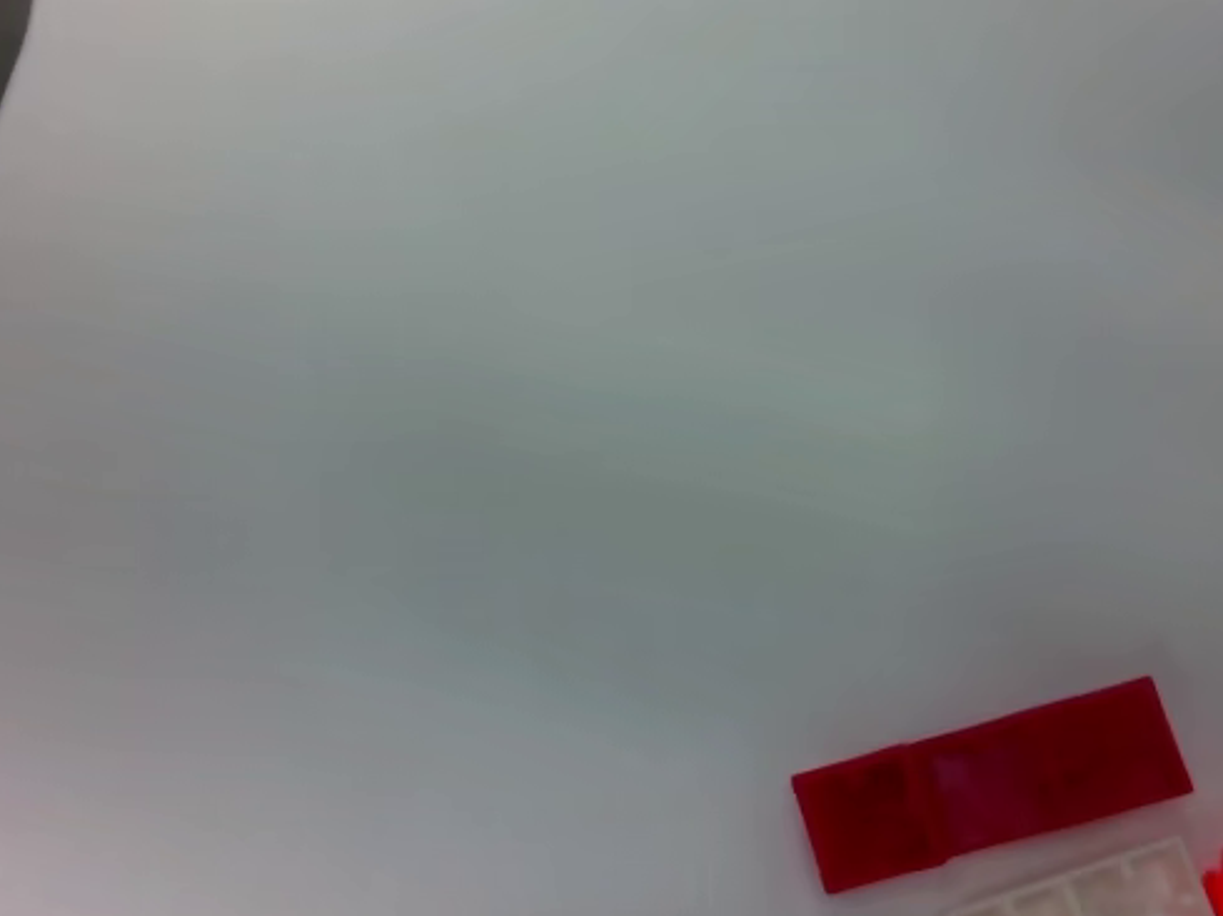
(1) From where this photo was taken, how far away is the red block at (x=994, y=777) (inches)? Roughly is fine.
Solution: 8
